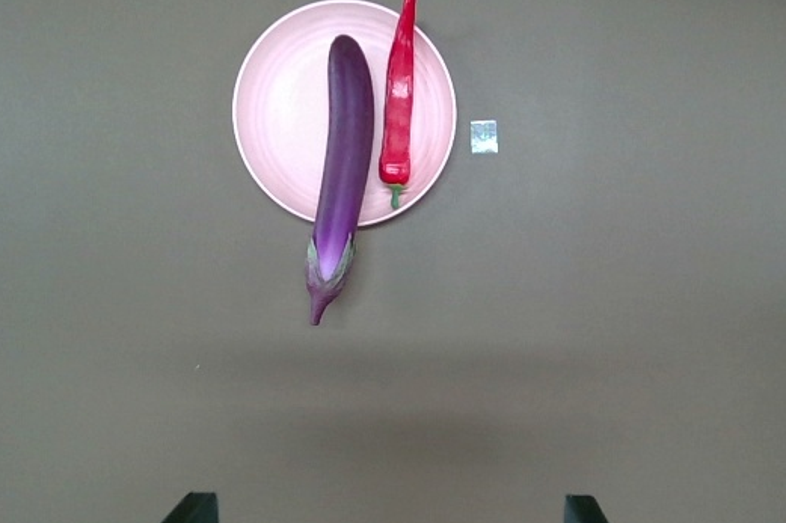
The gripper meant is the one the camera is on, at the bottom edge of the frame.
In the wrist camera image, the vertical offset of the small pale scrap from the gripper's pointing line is 176 mm up.
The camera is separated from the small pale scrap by 545 mm.
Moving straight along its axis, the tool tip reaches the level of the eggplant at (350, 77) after 340 mm.
